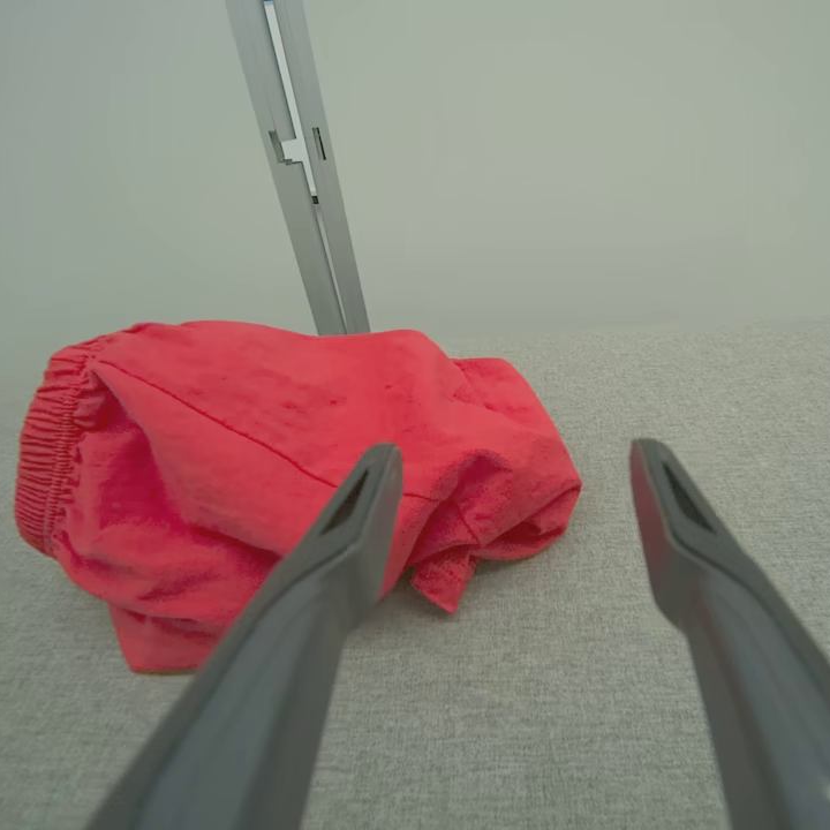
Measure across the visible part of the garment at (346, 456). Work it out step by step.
Actual span ≈ 21.5 cm
Opposite edges: (18, 529), (547, 413)
Apparent span = √((547 - 18)² + (529 - 413)²) = 542 px
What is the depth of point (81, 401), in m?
0.208
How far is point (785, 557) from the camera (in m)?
0.234
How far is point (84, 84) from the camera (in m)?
0.621
